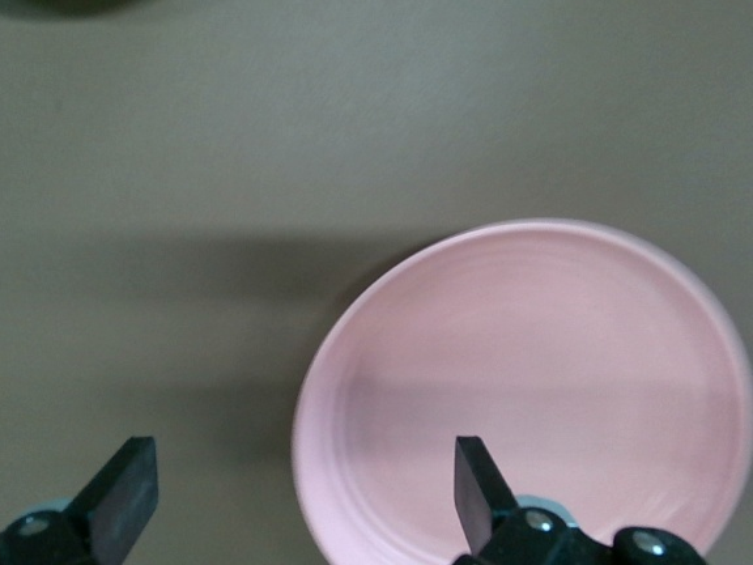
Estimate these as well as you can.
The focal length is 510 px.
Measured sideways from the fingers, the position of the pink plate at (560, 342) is 109 millimetres to the right.
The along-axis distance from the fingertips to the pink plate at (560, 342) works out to 64 millimetres.
